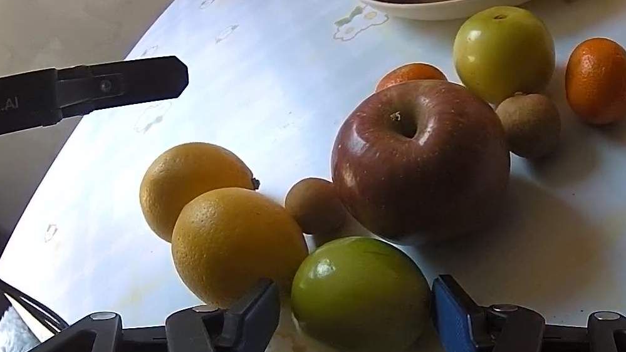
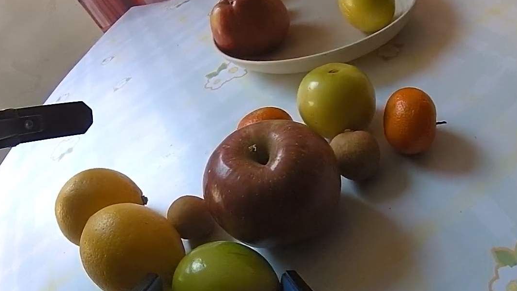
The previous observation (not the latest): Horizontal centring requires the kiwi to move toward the left.
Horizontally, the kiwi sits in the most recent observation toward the right.
